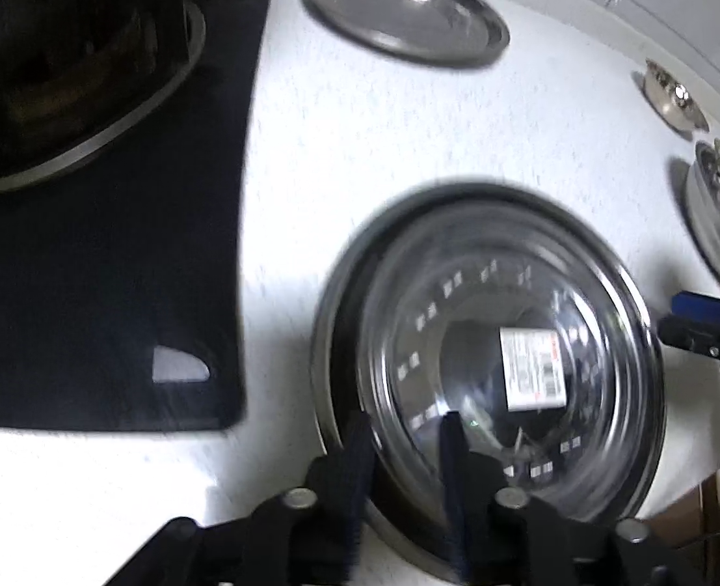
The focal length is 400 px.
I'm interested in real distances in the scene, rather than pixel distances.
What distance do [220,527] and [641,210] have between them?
0.365 m

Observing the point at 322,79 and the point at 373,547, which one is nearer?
the point at 373,547

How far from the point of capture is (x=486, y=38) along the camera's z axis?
1.011 ft

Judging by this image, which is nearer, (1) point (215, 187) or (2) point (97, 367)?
(2) point (97, 367)

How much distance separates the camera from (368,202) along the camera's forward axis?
21.2 centimetres

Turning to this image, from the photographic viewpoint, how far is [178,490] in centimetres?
13.7

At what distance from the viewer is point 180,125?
0.200 meters

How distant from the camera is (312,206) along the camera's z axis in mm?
204

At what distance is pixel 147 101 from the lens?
19.5 cm

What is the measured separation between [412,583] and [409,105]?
0.278 meters

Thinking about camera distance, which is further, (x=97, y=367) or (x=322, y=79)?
(x=322, y=79)

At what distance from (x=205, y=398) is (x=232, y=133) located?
0.461 ft

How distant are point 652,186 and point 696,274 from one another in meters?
0.096

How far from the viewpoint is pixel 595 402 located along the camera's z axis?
177mm

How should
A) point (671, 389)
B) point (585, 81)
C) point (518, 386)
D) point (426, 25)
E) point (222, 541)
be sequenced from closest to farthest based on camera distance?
point (222, 541) < point (518, 386) < point (671, 389) < point (426, 25) < point (585, 81)

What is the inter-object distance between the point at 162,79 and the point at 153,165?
6.8 cm

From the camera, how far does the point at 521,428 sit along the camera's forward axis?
16.5cm

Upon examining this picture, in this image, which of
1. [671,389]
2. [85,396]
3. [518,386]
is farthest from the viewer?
[671,389]

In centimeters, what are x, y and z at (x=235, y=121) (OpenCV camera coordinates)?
(-7.3, -9.8, 20.8)

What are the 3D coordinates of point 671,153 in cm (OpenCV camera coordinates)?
(36.2, -17.5, 35.0)

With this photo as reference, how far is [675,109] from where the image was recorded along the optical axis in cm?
35.1

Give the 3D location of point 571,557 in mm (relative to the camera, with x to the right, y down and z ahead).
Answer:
(37, 48, 53)

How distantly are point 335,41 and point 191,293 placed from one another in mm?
219
